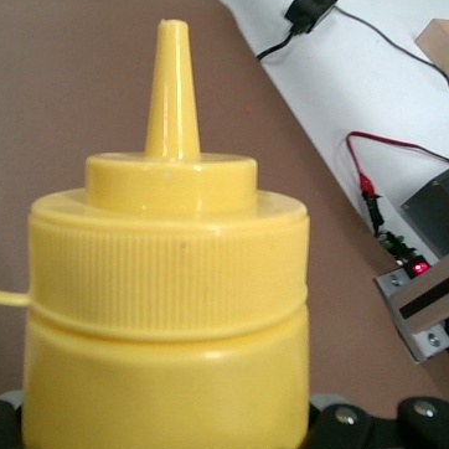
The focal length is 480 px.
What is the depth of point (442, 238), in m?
0.488
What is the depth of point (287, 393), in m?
0.094
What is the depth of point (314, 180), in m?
0.497
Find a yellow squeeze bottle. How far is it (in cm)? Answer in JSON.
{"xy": [166, 351], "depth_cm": 8.1}
